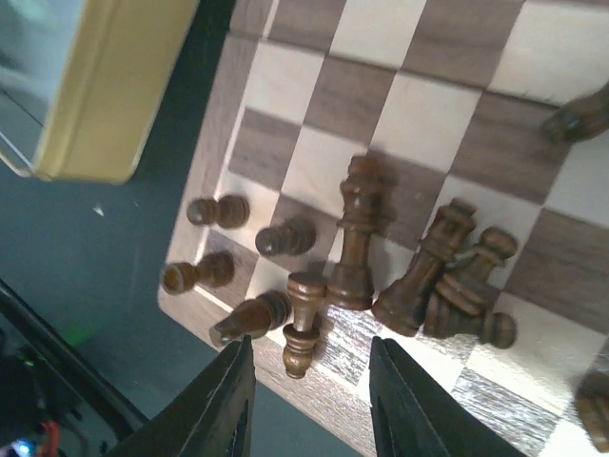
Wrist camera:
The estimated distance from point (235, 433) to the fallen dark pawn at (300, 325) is 0.070 meters.
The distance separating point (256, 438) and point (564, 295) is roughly 0.166 meters.
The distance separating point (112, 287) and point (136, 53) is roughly 0.151 meters.
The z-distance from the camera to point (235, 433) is 0.080 meters.
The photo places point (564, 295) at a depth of 0.114 meters.
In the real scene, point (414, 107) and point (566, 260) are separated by 0.070 meters, point to point.
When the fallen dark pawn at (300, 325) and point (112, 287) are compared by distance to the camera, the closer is the fallen dark pawn at (300, 325).
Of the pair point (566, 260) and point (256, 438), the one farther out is point (256, 438).
